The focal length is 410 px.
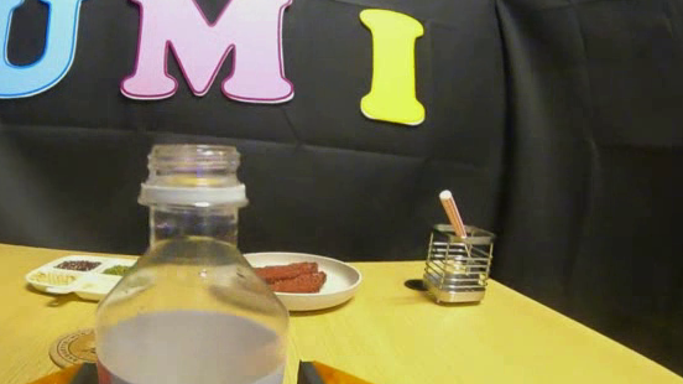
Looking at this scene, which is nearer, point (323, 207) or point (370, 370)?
point (370, 370)

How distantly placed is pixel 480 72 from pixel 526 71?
129 millimetres

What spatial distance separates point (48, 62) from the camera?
631 millimetres

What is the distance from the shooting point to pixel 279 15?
0.78 m

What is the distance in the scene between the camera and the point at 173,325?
0.10 metres

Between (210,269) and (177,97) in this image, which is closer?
(210,269)

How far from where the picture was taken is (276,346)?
11.1 cm

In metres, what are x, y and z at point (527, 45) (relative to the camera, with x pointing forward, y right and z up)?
(0.908, 0.515, 0.415)

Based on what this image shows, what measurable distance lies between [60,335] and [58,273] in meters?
0.18

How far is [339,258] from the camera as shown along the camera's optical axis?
33.41 inches

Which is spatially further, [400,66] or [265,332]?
[400,66]

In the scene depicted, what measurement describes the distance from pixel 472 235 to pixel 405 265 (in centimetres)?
17.7

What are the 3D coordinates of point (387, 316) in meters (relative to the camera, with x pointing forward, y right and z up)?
(0.449, 0.061, -0.160)

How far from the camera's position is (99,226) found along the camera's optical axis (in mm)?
687

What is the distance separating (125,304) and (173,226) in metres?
0.03

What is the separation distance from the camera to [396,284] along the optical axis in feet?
1.87

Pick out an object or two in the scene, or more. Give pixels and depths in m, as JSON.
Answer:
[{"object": "table", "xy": [519, 359], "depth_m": 0.334}, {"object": "bottle", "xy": [192, 359], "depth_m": 0.094}]

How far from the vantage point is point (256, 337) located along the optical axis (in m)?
0.10
